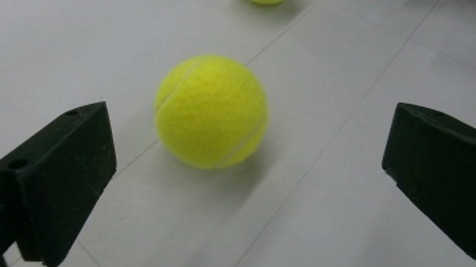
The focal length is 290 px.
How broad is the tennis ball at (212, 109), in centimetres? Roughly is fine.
approx. 6 centimetres
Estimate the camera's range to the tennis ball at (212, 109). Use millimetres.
approx. 145 millimetres
